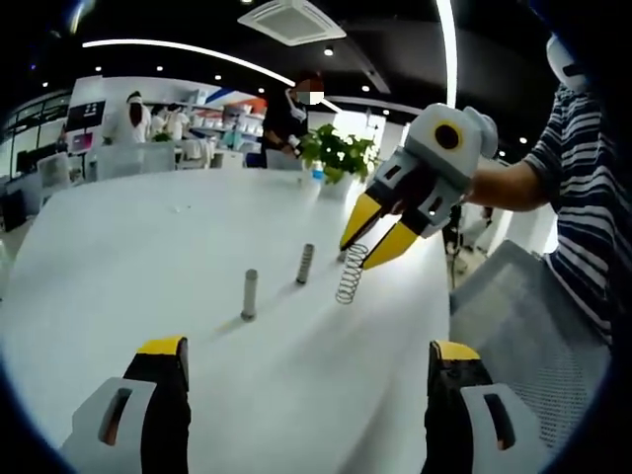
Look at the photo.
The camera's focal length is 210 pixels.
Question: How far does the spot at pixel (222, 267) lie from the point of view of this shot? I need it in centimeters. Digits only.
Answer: 27.8

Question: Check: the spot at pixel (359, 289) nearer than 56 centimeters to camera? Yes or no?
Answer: Yes.

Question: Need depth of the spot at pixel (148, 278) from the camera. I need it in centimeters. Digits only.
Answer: 20.7

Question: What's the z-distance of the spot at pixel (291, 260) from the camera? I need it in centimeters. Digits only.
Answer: 34.1

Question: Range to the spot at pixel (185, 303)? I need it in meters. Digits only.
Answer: 0.197

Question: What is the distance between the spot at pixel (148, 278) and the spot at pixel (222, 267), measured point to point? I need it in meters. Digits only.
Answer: 0.111

